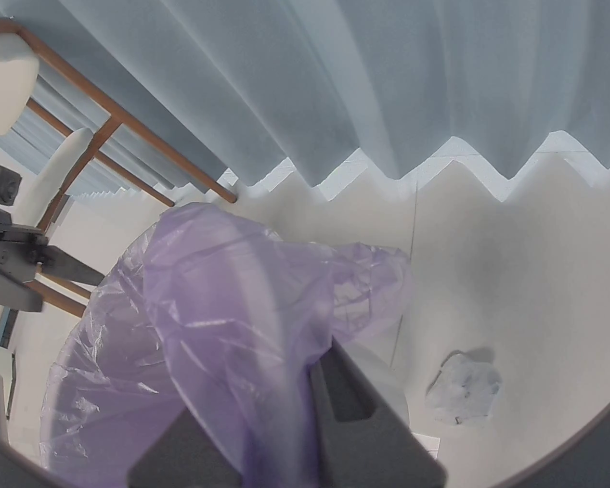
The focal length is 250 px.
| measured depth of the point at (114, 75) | 38.8 centimetres |
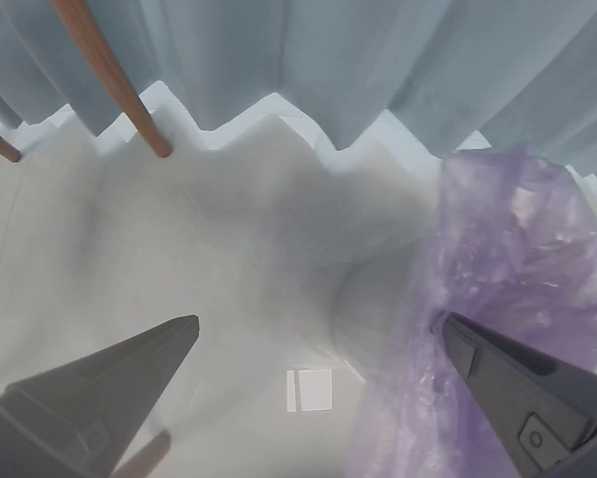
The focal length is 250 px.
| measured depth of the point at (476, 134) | 41.2 centimetres |
